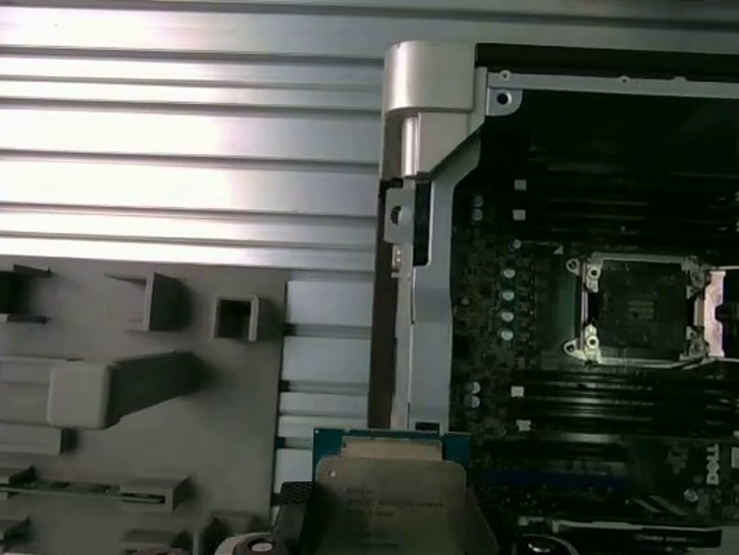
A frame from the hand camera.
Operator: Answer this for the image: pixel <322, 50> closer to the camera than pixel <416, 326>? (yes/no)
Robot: no
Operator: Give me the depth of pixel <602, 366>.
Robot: 0.368 m
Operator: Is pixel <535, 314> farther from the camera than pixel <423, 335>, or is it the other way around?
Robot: pixel <535, 314>
